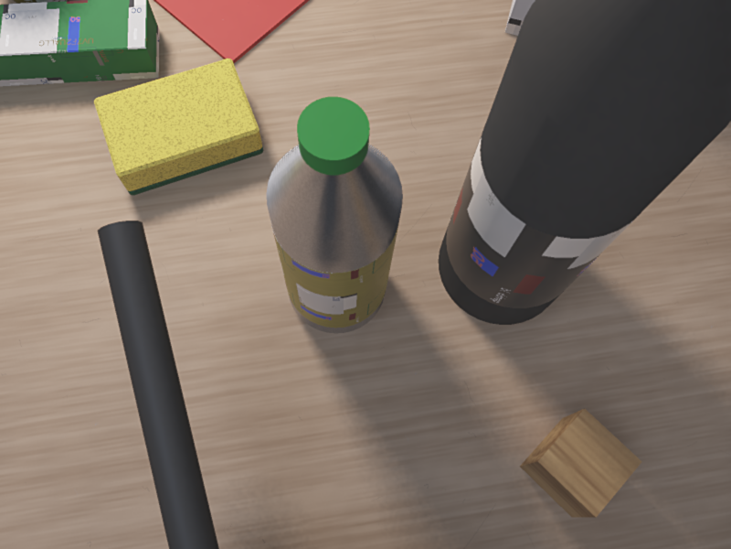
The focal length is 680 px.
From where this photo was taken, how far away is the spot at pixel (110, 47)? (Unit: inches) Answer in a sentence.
The range from the camera to the spot at pixel (110, 47) is 19.3 inches.
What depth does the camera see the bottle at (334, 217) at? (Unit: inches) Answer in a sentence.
From where the picture was taken, the bottle at (334, 217) is about 12.2 inches away.
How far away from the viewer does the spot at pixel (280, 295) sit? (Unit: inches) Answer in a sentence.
Along the camera's viewing axis, the spot at pixel (280, 295) is 18.5 inches out.
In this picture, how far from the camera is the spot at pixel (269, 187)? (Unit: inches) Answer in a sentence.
The z-distance from the camera to the spot at pixel (269, 187) is 13.3 inches.
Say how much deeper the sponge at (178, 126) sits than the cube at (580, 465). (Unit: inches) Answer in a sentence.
In this image, the sponge at (178, 126) is behind the cube at (580, 465) by roughly 3.1 inches.
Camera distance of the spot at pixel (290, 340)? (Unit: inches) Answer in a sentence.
From the look of it, the spot at pixel (290, 340) is 18.1 inches from the camera.
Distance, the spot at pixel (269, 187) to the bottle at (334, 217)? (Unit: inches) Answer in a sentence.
The direct distance between the spot at pixel (269, 187) and the bottle at (334, 217) works out to 1.8 inches.
